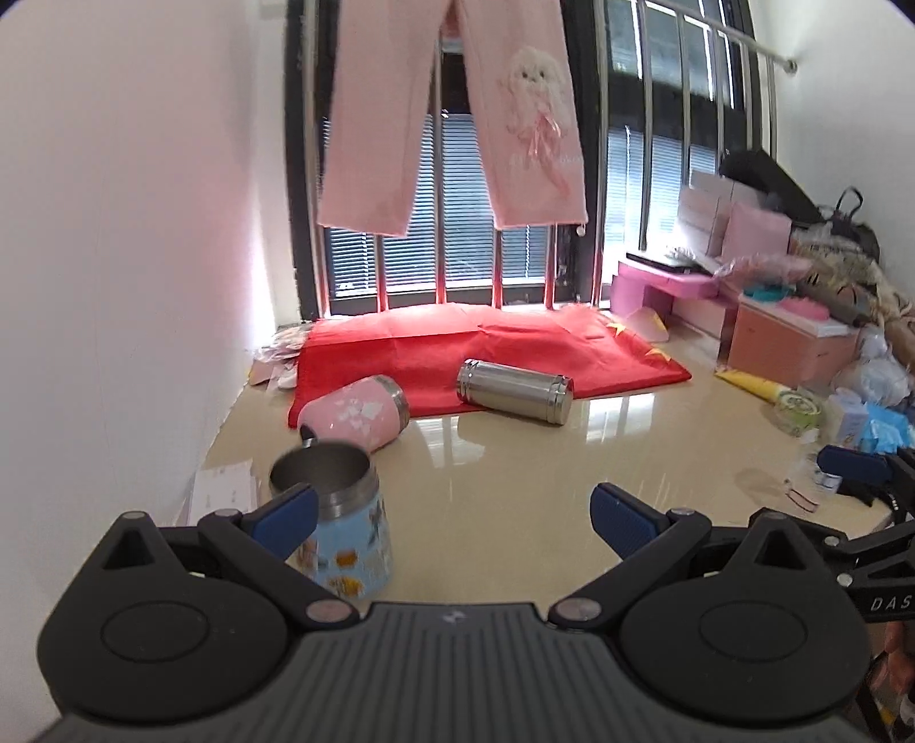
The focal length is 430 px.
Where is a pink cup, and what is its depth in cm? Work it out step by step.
Location: (357, 414)
Endpoints: (341, 388), (370, 453)
Apparent span = sqrt((370 - 341)**2 + (453 - 388)**2) = 71 px
True span ~ 8.0 cm
Distance = focal length * true span / apparent span = 430 * 8.0 / 71 = 48.5 cm
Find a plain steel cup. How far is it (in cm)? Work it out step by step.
Location: (514, 391)
Endpoints: (457, 376), (571, 404)
Apparent span = sqrt((571 - 457)**2 + (404 - 376)**2) = 117 px
True span ~ 15.7 cm
Distance = focal length * true span / apparent span = 430 * 15.7 / 117 = 57.7 cm
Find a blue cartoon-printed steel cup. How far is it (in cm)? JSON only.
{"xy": [342, 514], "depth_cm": 26.3}
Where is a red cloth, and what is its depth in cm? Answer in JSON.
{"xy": [514, 348], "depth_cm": 73.3}
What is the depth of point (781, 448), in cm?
45.9
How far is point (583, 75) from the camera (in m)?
0.79
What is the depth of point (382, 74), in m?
0.65
